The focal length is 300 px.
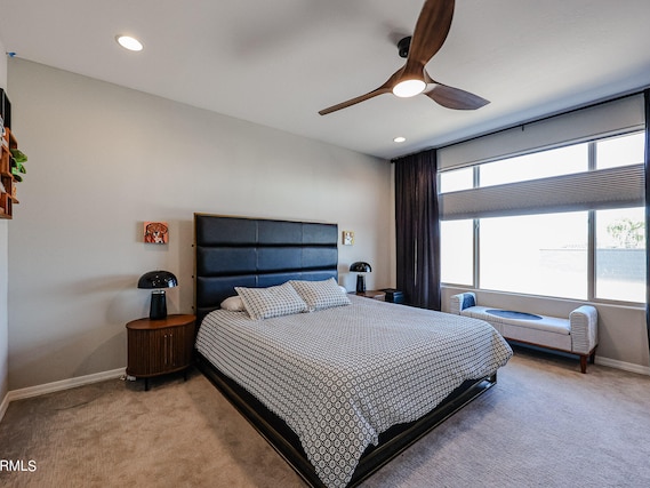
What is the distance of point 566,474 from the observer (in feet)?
5.74

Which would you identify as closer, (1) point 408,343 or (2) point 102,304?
(1) point 408,343

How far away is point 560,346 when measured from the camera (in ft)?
10.7

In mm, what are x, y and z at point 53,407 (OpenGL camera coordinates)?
(-2197, -1318, -2349)

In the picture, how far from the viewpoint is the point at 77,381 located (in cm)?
271

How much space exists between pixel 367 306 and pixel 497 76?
2.61 m

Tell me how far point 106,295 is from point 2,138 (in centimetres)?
159

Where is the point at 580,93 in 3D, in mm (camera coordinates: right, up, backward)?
(2648, 1564, -3125)

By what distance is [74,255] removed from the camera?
2704mm

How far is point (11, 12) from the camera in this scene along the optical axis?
1.99m

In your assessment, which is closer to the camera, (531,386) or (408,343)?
(408,343)

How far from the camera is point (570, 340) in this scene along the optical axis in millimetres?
3191

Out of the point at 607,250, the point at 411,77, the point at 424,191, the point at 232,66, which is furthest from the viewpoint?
the point at 424,191

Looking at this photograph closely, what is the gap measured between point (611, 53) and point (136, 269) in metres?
4.66

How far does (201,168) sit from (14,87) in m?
1.59

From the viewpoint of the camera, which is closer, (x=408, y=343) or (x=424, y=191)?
(x=408, y=343)

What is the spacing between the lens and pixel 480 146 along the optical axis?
4.31 m

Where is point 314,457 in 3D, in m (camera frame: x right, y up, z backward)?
(-0.05, -1.07, -1.48)

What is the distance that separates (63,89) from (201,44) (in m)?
1.46

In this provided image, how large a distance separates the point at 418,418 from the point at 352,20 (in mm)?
2720

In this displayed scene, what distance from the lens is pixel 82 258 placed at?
274 cm

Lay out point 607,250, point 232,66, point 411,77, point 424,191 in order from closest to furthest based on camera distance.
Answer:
point 411,77 < point 232,66 < point 607,250 < point 424,191

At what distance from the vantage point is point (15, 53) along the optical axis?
2410 mm
